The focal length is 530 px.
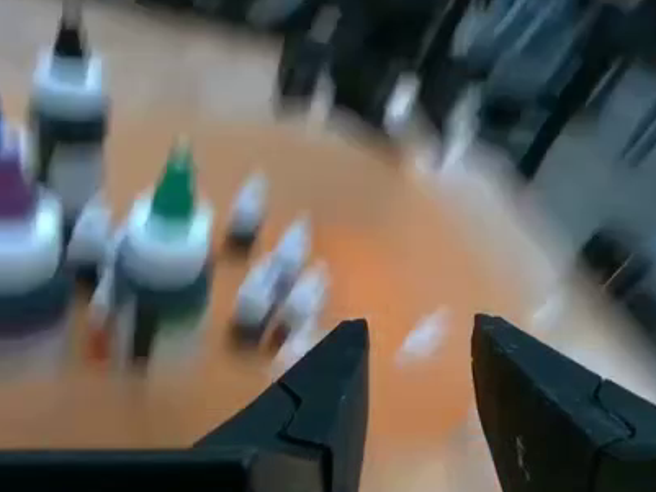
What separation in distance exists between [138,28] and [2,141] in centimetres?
47.8

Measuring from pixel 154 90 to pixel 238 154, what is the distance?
21.9 centimetres

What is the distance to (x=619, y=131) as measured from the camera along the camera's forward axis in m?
2.099

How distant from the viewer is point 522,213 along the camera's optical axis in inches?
21.07

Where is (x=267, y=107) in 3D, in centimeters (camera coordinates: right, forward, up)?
(-6.2, 55.1, 14.4)

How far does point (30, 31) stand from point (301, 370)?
1.845ft

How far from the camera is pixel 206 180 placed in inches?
13.15

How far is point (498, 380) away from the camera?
3.44 inches

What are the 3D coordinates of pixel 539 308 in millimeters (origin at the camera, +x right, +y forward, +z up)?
(165, 404, -49)

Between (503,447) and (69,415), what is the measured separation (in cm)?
17.8

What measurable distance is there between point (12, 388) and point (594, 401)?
0.670ft

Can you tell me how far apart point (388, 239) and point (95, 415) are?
0.798ft

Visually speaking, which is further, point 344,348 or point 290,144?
point 290,144

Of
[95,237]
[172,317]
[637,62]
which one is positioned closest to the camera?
[172,317]

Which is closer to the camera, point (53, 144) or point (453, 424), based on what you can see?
point (53, 144)

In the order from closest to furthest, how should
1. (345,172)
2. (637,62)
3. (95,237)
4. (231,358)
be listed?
(95,237) → (231,358) → (345,172) → (637,62)

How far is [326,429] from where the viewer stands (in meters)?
0.063

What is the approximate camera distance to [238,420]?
6.6cm

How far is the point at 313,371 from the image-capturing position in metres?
0.080

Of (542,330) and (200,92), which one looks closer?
(542,330)

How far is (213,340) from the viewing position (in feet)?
0.917

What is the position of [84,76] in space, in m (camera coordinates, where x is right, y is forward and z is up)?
(-0.116, 0.260, 0.081)

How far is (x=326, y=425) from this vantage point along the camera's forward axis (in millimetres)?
63
